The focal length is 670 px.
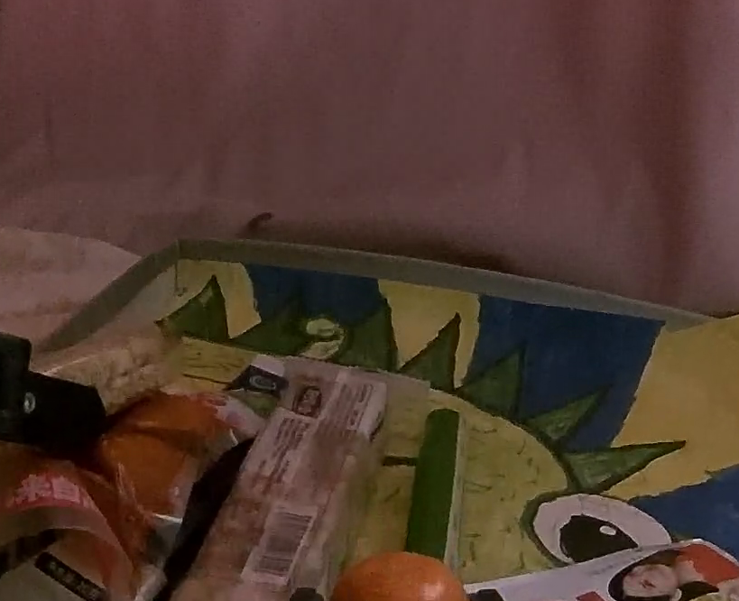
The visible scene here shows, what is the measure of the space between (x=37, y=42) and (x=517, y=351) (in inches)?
19.50

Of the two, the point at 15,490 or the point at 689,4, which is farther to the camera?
the point at 689,4

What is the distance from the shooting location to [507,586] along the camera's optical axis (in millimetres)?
187

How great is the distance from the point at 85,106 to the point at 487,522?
0.501m

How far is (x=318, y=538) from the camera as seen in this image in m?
0.183

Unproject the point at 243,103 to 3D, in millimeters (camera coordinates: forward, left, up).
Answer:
(515, 99, 159)

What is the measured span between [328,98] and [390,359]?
24.4cm

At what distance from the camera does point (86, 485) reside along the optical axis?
164 millimetres

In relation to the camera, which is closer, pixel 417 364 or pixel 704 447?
pixel 704 447

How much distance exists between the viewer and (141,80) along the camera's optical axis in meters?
0.528

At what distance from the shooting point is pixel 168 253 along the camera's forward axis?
370 millimetres

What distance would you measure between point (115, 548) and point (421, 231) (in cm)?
30.3

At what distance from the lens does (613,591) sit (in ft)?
0.606

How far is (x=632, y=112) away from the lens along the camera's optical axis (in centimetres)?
38.8

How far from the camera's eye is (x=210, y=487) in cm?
21.3

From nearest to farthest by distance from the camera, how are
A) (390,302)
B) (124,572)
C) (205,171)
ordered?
(124,572) < (390,302) < (205,171)

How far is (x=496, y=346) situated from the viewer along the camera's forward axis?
0.337 metres

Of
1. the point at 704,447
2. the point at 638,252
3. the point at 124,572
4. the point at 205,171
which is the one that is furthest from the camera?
the point at 205,171

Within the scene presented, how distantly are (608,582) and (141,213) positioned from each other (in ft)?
1.300

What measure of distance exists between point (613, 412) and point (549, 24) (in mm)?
264

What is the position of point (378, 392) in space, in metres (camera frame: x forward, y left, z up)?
(0.248, -0.003, -0.034)

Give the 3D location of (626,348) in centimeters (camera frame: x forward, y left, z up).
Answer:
(33.0, -13.2, -2.1)
